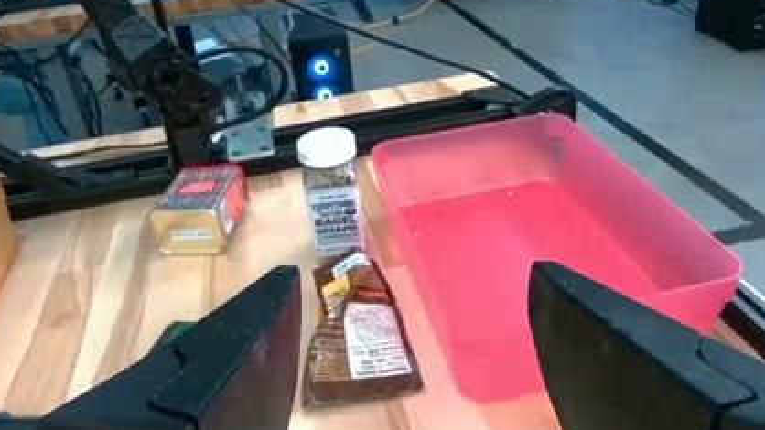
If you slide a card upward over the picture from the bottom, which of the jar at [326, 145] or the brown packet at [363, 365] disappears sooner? the brown packet
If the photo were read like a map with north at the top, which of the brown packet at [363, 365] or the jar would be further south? the brown packet
